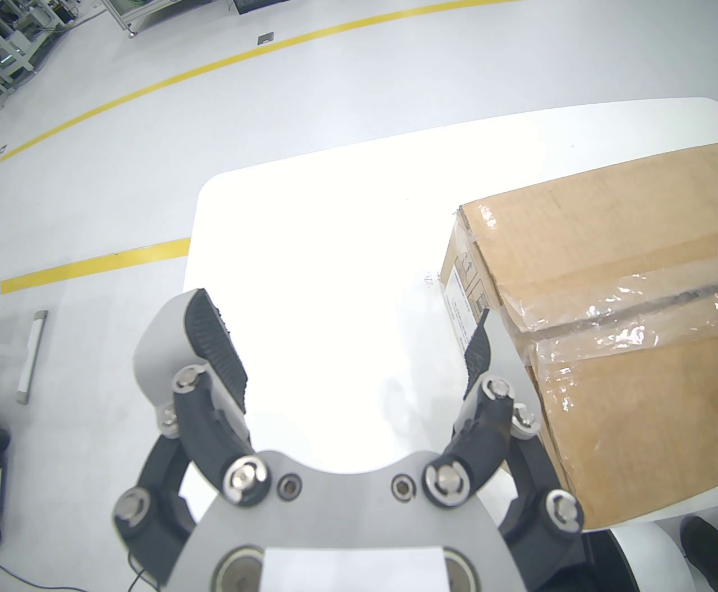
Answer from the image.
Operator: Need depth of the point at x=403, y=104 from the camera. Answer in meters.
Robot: 1.395 meters.
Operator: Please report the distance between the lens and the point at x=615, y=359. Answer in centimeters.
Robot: 17.0 centimeters.
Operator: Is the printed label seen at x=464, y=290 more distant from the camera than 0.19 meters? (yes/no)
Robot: Yes.
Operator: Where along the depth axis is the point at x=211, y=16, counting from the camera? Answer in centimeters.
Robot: 211.1 centimeters.
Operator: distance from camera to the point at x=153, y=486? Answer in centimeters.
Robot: 7.0 centimeters.
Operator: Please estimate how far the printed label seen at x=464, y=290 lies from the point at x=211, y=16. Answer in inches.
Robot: 131.6 inches.
